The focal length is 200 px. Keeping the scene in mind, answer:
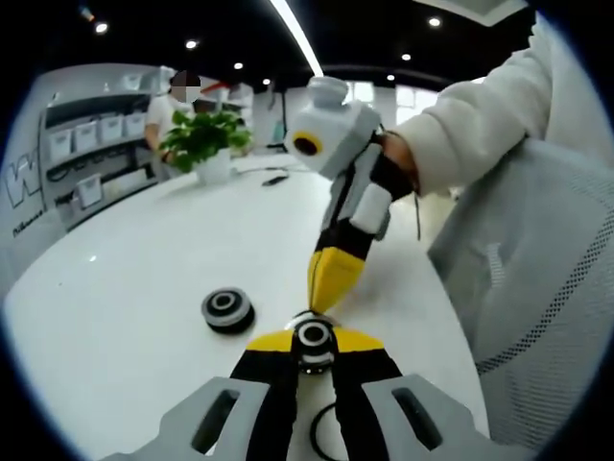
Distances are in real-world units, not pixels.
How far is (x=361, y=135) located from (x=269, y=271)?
0.163m

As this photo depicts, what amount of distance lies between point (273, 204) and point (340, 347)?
0.369 metres

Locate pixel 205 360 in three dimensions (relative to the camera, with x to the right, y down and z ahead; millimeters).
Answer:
(-78, 92, 116)

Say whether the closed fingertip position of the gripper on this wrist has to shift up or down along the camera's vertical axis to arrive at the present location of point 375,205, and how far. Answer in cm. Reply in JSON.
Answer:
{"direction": "up", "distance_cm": 7.9}

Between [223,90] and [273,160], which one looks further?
[223,90]

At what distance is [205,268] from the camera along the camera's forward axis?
0.221m

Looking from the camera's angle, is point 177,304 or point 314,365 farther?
point 177,304

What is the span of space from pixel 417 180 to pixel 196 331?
0.243 meters

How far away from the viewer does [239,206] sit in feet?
1.379

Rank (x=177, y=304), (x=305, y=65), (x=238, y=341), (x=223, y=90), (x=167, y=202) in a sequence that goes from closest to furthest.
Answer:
(x=238, y=341), (x=177, y=304), (x=167, y=202), (x=223, y=90), (x=305, y=65)

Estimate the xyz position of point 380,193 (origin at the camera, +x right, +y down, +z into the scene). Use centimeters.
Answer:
(4.6, -2.9, 13.0)

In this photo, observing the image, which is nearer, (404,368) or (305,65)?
(404,368)

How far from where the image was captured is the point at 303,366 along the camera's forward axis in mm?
107

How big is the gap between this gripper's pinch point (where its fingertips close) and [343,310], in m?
0.055

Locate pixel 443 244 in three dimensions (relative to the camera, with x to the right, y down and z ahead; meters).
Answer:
(0.172, 0.011, 0.226)

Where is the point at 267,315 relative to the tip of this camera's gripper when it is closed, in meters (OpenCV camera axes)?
(-0.041, 0.009, 0.045)

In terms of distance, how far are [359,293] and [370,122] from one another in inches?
6.02

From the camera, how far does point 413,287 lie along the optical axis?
18.2 centimetres

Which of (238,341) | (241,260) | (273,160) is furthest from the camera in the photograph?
(273,160)

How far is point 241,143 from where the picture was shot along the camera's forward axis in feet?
2.144

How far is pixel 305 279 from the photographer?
0.203 m

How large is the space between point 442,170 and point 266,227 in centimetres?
26.0

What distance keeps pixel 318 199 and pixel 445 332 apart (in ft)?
1.193

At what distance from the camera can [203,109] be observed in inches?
100.30

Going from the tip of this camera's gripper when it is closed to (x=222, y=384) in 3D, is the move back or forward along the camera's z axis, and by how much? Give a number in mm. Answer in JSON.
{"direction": "back", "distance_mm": 62}

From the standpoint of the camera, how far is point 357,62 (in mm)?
3129

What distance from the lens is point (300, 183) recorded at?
58.4cm
